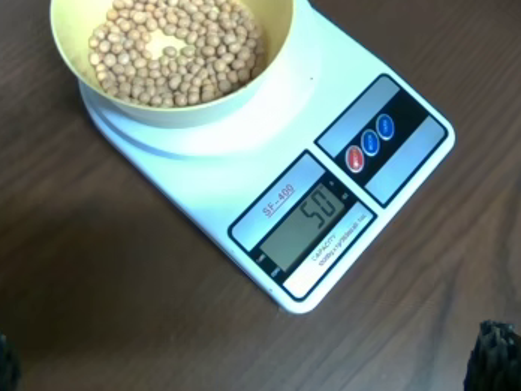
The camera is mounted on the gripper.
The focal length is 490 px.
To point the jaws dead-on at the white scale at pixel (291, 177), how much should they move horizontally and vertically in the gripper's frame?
It's 2.6cm right and 4.4cm down.
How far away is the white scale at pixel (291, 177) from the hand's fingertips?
Distance is 18.4cm.
